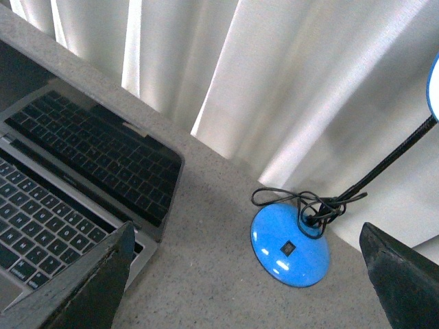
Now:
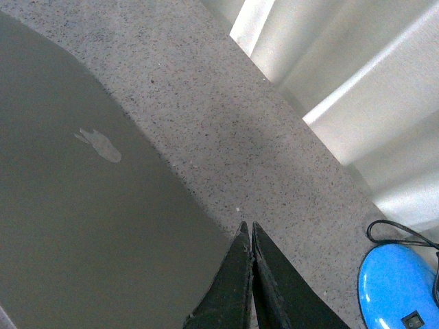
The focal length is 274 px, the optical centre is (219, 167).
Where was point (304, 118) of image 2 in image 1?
[191, 133]
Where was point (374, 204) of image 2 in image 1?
[257, 181]
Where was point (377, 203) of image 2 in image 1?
[259, 179]
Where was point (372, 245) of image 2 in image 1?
[259, 208]
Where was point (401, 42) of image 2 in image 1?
[218, 67]
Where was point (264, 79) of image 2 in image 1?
[154, 111]
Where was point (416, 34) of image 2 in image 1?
[223, 61]
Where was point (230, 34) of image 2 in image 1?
[121, 85]
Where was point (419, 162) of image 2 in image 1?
[273, 141]
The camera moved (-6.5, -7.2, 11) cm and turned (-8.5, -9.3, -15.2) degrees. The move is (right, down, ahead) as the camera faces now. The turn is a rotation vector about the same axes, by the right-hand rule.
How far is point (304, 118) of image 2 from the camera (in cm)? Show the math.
Same point in image 1: (191, 133)
Lens distortion: small
Corrected for the turn = (191, 133) rotated by (8.5, 9.3, 15.2) degrees = (251, 91)
Disparity in x = 251 - 304 = -53 px
Pixels from centre = 251 - 219 = 32 px
Depth = (focal length * move right - pixels from centre * move ahead) / disparity = (274 * (-6.5) - 32 * 11) / (-53) = (-1781 - 352) / (-53) = -2133 / (-53) = 40.2 cm
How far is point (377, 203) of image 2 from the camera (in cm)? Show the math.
Same point in image 1: (259, 179)
Lens distortion: small
Corrected for the turn = (259, 179) rotated by (8.5, 9.3, 15.2) degrees = (306, 155)
Disparity in x = 306 - 377 = -71 px
Pixels from centre = 306 - 219 = 87 px
Depth = (focal length * move right - pixels from centre * move ahead) / disparity = (274 * (-6.5) - 87 * 11) / (-71) = (-1781 - 957) / (-71) = -2738 / (-71) = 38.6 cm
